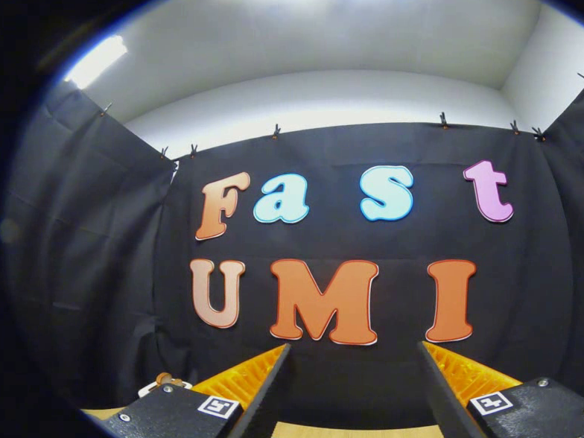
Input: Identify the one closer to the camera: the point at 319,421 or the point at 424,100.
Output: the point at 319,421
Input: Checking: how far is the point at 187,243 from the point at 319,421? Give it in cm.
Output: 105.3 cm
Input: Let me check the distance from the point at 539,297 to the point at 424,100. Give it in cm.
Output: 169.7 cm
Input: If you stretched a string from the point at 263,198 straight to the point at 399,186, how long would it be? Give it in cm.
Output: 54.1 cm
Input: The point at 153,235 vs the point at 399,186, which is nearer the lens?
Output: the point at 399,186
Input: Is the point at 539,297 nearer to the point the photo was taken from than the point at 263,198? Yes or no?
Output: yes
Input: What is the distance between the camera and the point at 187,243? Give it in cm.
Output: 112.6 cm
